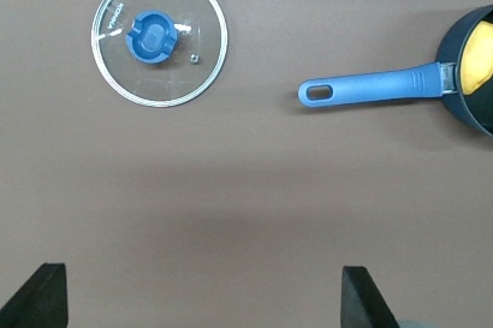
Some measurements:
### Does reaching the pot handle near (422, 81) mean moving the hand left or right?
right

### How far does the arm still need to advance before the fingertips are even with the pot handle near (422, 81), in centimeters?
34.1

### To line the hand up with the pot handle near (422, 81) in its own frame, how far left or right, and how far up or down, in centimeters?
21.0 right, then 5.2 up

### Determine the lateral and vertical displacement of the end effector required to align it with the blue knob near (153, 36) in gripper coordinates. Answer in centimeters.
8.6 left, then 10.1 up

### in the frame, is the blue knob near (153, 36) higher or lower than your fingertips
higher

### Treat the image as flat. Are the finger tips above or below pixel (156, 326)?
above

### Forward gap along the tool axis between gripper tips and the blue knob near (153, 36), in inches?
15.2

